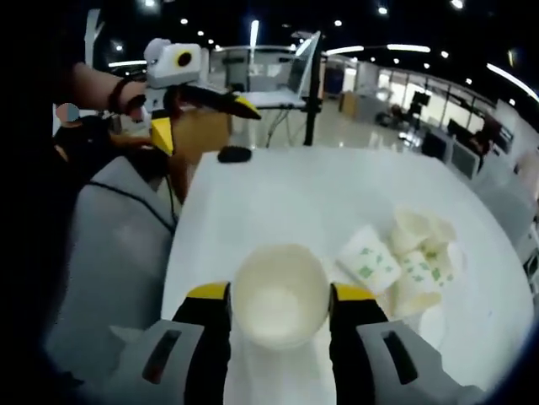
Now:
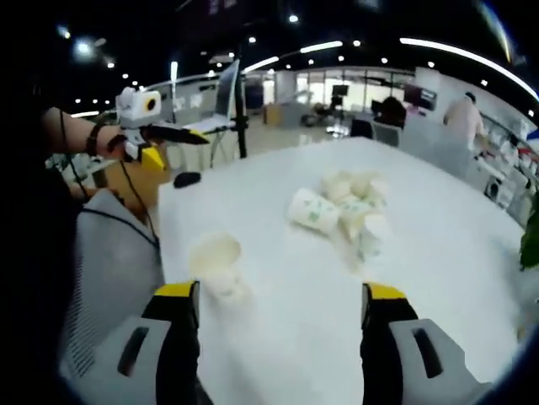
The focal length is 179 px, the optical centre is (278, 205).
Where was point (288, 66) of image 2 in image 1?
[372, 59]
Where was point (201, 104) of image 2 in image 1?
[278, 75]
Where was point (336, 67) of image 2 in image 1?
[420, 73]
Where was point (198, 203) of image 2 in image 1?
[235, 190]
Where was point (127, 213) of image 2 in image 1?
[145, 187]
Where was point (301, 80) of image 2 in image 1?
[383, 77]
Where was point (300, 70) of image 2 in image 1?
[384, 66]
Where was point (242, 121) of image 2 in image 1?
[315, 103]
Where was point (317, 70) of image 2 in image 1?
[401, 71]
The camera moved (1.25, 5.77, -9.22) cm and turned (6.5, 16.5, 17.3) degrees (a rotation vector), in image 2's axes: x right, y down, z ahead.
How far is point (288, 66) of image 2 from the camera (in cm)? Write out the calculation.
In image 1: (372, 59)
Lens distortion: too large to triangulate
Depth by eye ≈ 463.0 cm
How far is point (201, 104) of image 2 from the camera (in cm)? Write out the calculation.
In image 1: (278, 75)
Lens distortion: too large to triangulate
Depth by eye ≈ 491.2 cm
